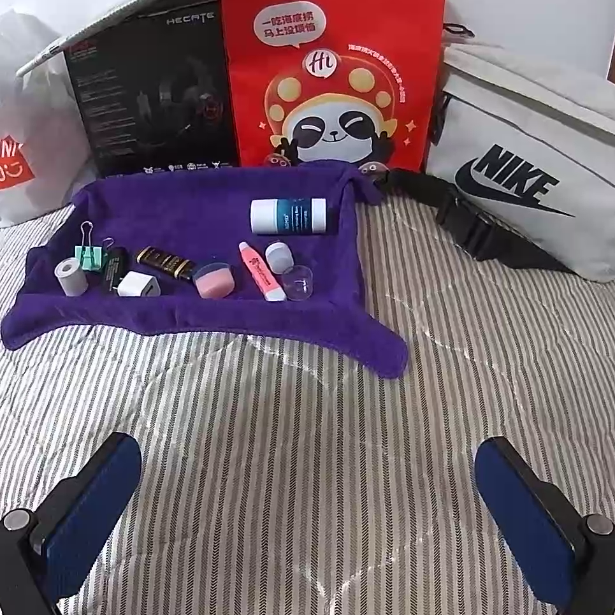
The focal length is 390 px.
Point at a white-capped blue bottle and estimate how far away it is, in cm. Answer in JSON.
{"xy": [285, 215], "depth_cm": 37.1}
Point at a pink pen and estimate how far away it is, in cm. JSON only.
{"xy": [267, 284], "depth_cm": 33.9}
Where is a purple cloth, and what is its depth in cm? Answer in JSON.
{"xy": [196, 215], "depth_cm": 42.3}
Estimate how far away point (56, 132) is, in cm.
38.3
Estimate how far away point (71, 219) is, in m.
0.389
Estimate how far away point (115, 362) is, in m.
0.313
